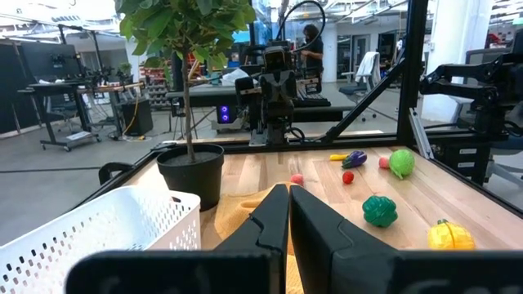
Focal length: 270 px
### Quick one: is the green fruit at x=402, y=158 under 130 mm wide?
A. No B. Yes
B

